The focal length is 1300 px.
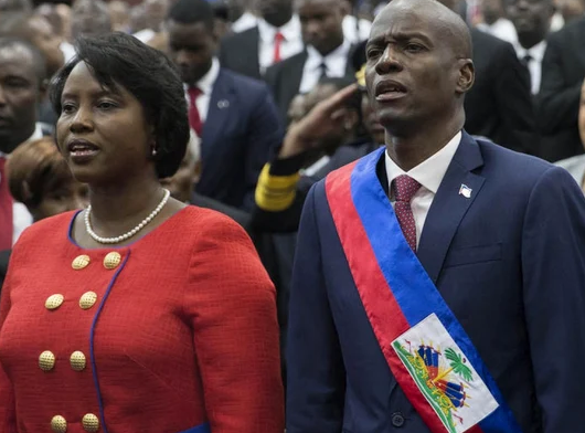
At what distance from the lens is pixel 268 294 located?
2459 mm

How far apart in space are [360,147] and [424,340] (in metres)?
2.30

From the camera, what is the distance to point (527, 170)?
7.37ft

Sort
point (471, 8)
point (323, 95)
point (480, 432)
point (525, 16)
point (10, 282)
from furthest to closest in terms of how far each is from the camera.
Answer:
1. point (471, 8)
2. point (525, 16)
3. point (323, 95)
4. point (10, 282)
5. point (480, 432)

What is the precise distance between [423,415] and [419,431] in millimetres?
27

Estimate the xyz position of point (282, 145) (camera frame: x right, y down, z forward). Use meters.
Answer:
(-0.03, -0.20, 3.72)

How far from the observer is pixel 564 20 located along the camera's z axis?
32.6 ft

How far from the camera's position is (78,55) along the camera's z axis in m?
2.54

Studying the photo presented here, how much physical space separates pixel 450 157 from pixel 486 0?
850 centimetres

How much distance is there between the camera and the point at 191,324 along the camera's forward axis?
2.40 m

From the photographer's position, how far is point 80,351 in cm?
238

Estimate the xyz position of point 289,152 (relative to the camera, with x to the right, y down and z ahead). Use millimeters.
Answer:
(-8, -179, 3666)

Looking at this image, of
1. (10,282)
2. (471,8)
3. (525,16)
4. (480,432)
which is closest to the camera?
(480,432)

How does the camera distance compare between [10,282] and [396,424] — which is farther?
[10,282]

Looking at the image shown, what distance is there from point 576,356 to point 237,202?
3.07m

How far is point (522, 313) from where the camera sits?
2.22m

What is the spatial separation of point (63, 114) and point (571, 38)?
3.49m

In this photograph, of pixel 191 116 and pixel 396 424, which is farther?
pixel 191 116

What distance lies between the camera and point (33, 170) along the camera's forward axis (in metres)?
3.53

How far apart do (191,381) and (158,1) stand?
8647 mm

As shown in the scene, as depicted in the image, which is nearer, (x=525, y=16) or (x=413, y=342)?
(x=413, y=342)

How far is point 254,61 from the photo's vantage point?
7070 mm

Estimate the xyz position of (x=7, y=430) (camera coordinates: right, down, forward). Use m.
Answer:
(-0.56, 0.42, 2.56)
